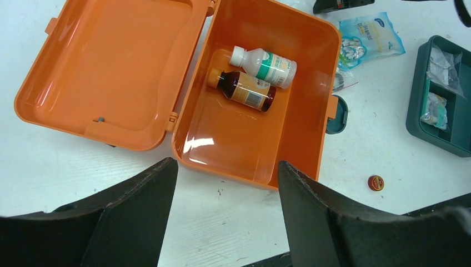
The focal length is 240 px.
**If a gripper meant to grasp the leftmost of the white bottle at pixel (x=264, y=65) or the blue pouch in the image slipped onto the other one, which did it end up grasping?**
the blue pouch

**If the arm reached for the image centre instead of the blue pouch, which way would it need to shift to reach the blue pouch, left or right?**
right

